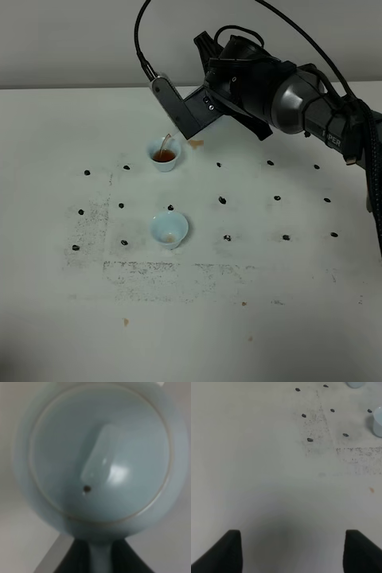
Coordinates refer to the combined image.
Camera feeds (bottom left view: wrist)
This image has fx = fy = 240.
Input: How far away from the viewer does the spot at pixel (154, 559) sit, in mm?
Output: It's 282 mm away.
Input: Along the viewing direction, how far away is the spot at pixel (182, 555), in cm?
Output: Approximately 27.5 cm.
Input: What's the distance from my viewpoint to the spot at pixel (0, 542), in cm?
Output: Around 23.9 cm.
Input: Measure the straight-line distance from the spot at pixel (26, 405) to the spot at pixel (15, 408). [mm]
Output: Best guess: 8 mm.
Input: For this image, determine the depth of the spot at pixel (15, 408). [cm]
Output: The camera is 17.5 cm from the spot at pixel (15, 408).
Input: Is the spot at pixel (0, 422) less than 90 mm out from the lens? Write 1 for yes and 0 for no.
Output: 0
